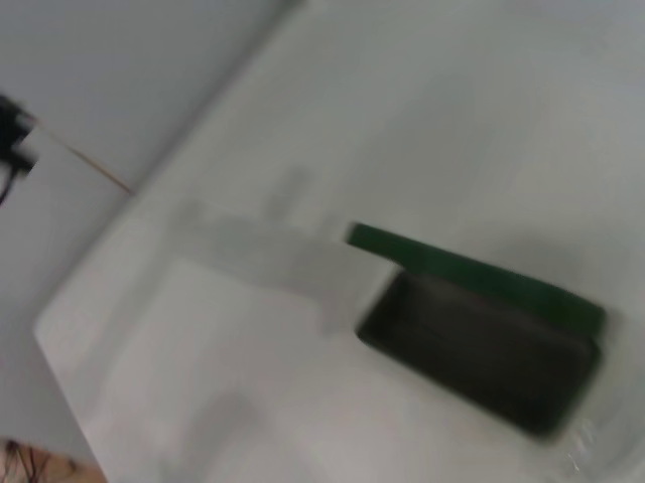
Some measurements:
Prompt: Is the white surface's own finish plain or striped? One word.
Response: Plain

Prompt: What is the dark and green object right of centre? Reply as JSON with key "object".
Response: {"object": "open case"}

Prompt: What's the depth of pixel <312, 64> in this frame?
Response: around 79.6 centimetres

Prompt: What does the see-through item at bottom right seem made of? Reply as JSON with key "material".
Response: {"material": "clear plastic"}

Prompt: What's the depth of the open case at pixel <482, 332> in this frame?
Response: around 39.7 centimetres

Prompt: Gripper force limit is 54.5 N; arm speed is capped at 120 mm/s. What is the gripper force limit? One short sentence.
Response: The gripper force limit is 54.5 N.

Prompt: Which object, pixel <112, 112> or pixel <161, 319>, has more distance to the camera?
Response: pixel <112, 112>

Prompt: Pixel <161, 319> is how far from the open case at pixel <482, 332>?
Response: around 37.7 centimetres

